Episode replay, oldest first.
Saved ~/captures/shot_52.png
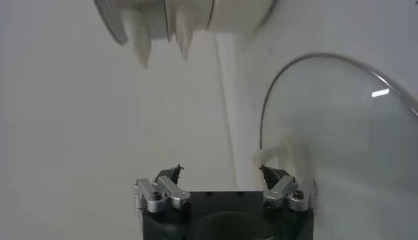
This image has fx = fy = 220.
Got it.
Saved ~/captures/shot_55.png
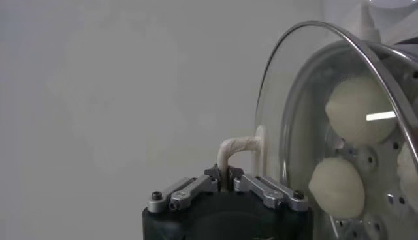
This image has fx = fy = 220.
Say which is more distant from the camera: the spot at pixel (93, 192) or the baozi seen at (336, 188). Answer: The spot at pixel (93, 192).
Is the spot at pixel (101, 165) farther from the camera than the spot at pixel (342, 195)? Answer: Yes.
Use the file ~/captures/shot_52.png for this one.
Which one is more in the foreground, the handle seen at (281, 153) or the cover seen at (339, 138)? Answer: The cover.
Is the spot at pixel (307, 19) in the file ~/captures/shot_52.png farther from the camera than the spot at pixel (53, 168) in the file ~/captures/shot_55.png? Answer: No.
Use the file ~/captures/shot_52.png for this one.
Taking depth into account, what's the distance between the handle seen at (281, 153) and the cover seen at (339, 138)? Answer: 120 mm.
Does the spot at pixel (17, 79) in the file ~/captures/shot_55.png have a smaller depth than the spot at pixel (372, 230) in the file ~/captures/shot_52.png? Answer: No.
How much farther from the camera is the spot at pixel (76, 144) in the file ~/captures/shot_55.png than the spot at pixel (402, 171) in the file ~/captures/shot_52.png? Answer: 359 mm.
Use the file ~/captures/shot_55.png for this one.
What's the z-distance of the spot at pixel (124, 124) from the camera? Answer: 522 mm.
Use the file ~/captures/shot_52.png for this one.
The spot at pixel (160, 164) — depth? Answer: 579 mm.
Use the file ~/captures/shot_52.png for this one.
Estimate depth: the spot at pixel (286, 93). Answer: 287 mm.
